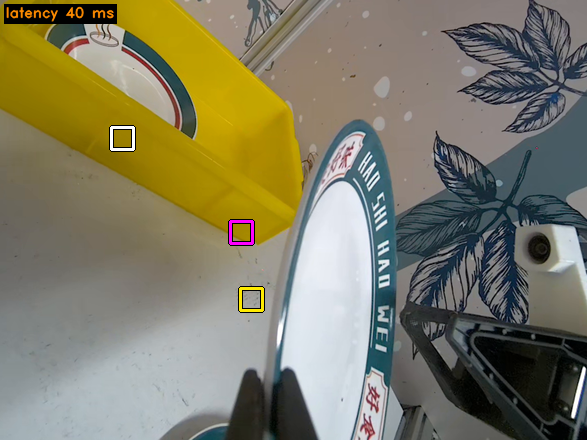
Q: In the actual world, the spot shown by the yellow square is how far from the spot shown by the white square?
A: About 9.6 inches
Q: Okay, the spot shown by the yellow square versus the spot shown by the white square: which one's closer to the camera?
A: The spot shown by the white square
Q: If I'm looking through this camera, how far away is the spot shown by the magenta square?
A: About 18.8 inches
